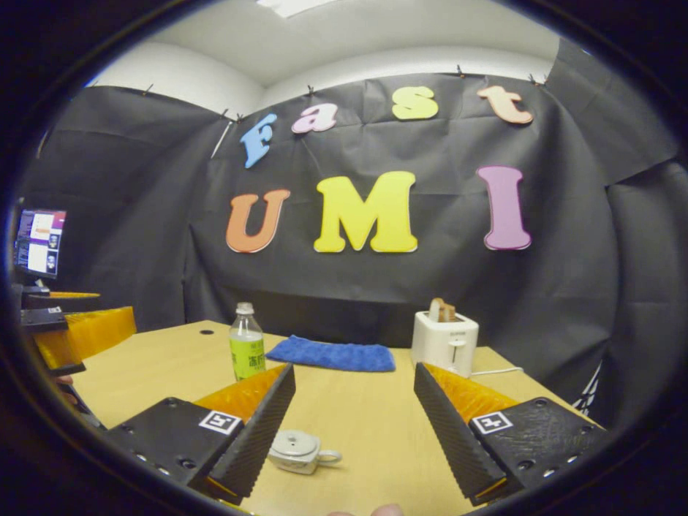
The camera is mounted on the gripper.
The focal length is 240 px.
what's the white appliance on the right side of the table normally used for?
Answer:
toasting bread
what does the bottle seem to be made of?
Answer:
clear plastic
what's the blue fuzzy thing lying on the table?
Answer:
it looks like a folded towel or cloth.
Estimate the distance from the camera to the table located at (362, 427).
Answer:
0.291 m.
